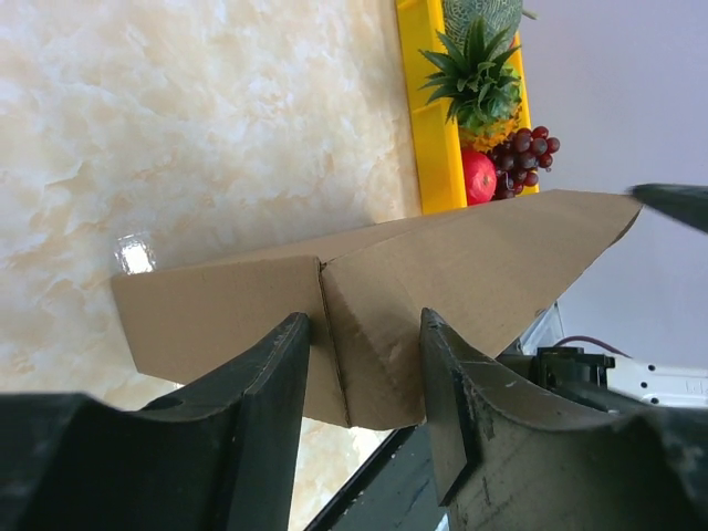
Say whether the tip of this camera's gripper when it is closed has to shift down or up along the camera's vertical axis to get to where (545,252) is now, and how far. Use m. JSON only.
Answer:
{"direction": "up", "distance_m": 0.026}

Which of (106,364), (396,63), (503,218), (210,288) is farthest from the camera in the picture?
(396,63)

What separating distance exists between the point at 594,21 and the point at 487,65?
1.214 feet

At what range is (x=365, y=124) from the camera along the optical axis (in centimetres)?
45.5

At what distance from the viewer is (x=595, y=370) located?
490 mm

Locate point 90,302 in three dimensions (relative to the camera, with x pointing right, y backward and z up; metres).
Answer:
(-0.158, -0.251, -0.021)

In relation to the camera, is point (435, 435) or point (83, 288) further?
point (83, 288)

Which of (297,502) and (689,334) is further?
(689,334)

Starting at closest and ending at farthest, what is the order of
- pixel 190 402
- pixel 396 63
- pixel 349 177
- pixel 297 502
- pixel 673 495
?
pixel 673 495
pixel 190 402
pixel 297 502
pixel 349 177
pixel 396 63

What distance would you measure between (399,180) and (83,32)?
0.319 meters

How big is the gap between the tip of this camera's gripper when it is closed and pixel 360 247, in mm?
29

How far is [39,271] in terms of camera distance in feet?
0.768

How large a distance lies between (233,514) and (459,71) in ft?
1.465

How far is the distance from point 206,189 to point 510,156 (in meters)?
0.387

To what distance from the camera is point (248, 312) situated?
0.561 ft

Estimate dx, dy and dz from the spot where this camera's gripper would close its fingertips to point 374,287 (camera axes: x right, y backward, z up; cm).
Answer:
(0.4, 0.0, 1.2)

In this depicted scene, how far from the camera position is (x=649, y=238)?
699mm

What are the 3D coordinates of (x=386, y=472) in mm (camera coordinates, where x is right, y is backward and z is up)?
(27, -430, -206)

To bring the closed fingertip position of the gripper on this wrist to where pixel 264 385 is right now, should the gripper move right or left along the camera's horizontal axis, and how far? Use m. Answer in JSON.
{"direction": "left", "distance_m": 0.019}

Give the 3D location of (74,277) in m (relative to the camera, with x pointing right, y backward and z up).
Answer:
(-0.164, -0.246, -0.006)

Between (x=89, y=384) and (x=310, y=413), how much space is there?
16.3cm

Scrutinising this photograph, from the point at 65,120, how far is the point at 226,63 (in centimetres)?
13.0

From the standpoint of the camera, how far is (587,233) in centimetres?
25.9

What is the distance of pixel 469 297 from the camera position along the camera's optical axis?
6.83 inches

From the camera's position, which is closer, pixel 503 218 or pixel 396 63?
pixel 503 218

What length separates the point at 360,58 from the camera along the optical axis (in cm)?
45.8

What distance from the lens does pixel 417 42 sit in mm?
494
